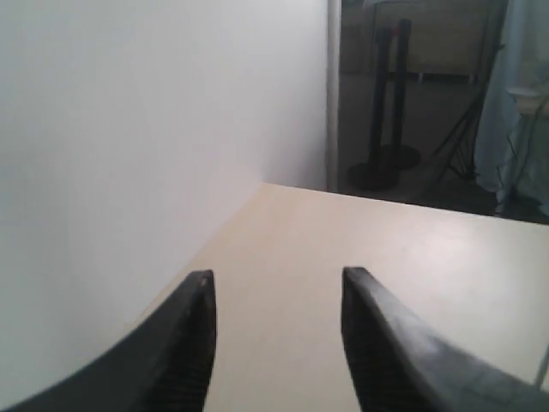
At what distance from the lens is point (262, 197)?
3.641 feet

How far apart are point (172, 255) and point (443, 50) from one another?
12.743 feet

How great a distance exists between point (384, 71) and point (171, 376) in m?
2.556

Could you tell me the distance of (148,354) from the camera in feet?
0.249

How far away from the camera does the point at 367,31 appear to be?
4069mm

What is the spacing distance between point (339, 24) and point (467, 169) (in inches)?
60.12

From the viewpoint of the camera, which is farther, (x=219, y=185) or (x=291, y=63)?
(x=291, y=63)

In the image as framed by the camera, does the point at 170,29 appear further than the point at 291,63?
No

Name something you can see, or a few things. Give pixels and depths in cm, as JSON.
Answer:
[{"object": "white wall", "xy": [129, 129], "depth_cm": 67.3}, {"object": "pale table", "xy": [420, 249], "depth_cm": 87.8}]

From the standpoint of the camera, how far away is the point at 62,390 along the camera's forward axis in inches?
2.56

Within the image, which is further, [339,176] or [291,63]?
[339,176]

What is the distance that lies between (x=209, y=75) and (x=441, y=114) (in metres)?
3.104

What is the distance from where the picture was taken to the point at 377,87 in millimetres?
2489

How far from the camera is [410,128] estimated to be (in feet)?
10.967

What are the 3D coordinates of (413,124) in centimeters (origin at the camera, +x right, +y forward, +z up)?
(113.6, 342.2, 50.7)

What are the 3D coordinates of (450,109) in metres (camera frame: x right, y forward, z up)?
(1.504, 3.601, 0.656)

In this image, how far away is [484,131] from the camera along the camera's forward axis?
2.318m

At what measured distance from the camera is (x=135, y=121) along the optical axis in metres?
0.682
